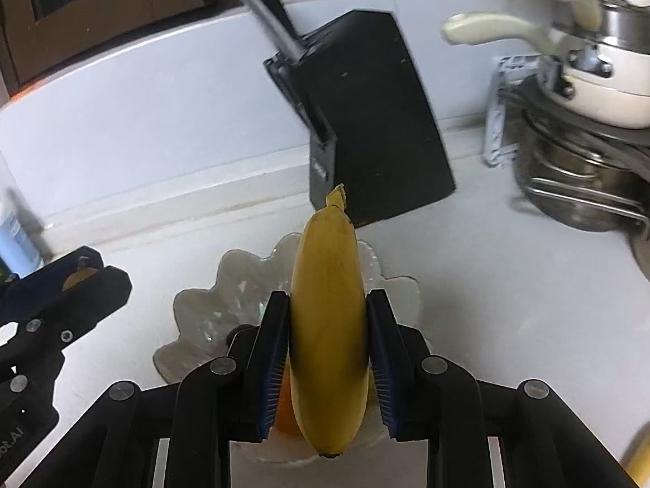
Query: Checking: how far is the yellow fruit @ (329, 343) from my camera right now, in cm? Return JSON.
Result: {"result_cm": 10.1}
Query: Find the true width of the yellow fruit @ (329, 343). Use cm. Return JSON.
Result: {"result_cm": 2.4}
